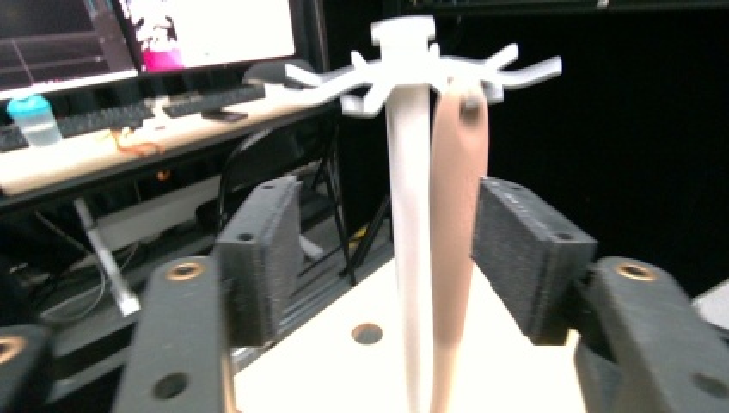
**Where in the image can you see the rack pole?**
(406, 214)

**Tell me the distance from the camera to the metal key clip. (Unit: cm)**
I can't spot any metal key clip.

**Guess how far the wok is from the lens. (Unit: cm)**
I can't see the wok here.

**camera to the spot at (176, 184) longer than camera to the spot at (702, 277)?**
yes

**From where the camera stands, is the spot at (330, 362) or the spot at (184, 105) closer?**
the spot at (330, 362)

